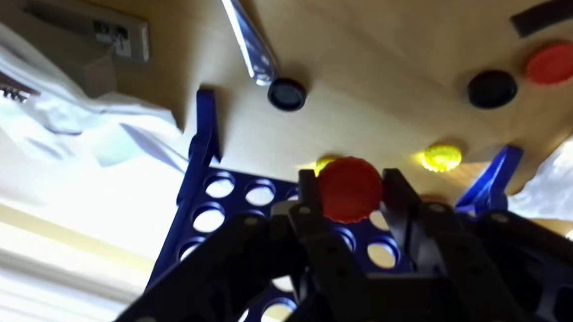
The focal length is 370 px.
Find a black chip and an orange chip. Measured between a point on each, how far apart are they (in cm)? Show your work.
Black chip: pixel (287, 94), depth ≈ 29.7 cm
Orange chip: pixel (350, 190), depth ≈ 16.9 cm
Gap across the image ≈ 6.8 cm
Depth gap = 29.7 − 16.9 = 12.8 cm
Distance = √(gap across the image² + depth gap²) = √(6.8² + 12.8²) = 14.5 cm
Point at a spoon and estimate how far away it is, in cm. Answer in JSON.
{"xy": [251, 40], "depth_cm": 26.5}
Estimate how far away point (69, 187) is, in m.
0.515
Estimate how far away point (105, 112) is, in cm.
24.6
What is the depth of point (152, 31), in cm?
28.2
